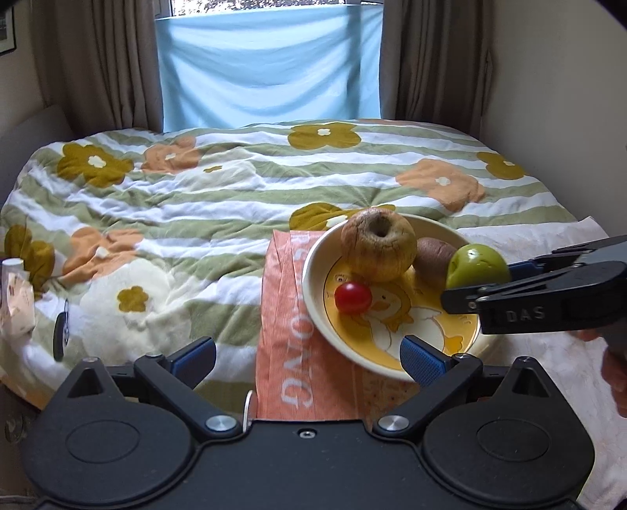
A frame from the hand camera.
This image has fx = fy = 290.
Query: The flowered striped quilt at column 235, row 188 is how far from the camera?
Result: It's about 79.6 centimetres away.
Query: The orange towel at column 286, row 353 is how far from the camera?
Result: About 23.4 centimetres.
Query: Length of the straight line joining the bowl at column 314, row 274 and the orange towel at column 286, row 353?
Result: It's about 7.9 centimetres.
Query: Could you tell me how far apart the flowered striped quilt at column 235, row 188 and the spot at column 86, row 95 really are?
Result: Close to 104.0 centimetres.
Query: Distance from camera to the spot at column 118, row 112: does it exceed 190 centimetres?
Result: no
Query: How far is the bowl at column 314, row 274 from me, looking through this camera?
Result: About 27.3 centimetres from the camera.
Query: Is the gap between the camera and the spot at column 86, row 95 smaller than 40 centimetres?
Result: no
